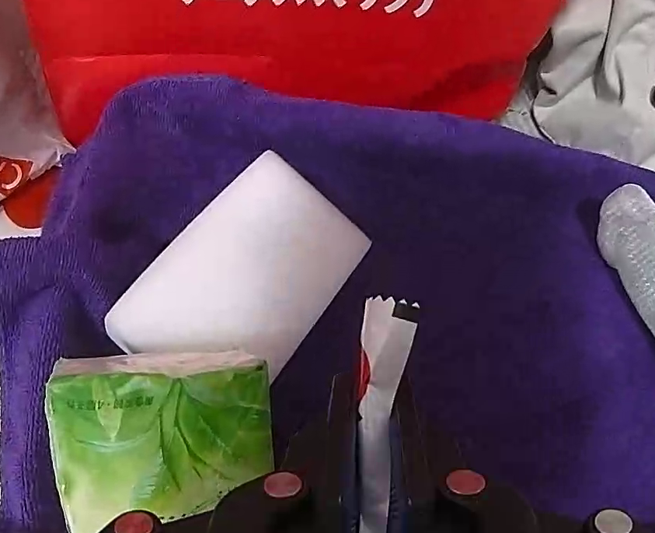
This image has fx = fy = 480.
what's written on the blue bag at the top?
that bag is red, not blue, and its white lettering is cut off
Distance from the white sponge block at (x=237, y=264) to the point at (x=384, y=388), in millimetres? Digits only.
58
Which is at less depth: the point at (x=384, y=388) or the spot at pixel (x=618, y=179)?
point at (x=384, y=388)
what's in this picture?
A gripper holds a slim white sachet over a purple towel with a white block and a green leaf-print packet on it, and a red bag sits behind.
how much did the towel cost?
can't tell from the photo
Given the white sponge block at (x=237, y=264) and the purple towel at (x=492, y=233), return the one closer to the camera.
white sponge block
Please tell me whether the spot at pixel (x=570, y=419) or the green tissue pack at (x=160, y=443) is farther from the camera.
spot at pixel (x=570, y=419)
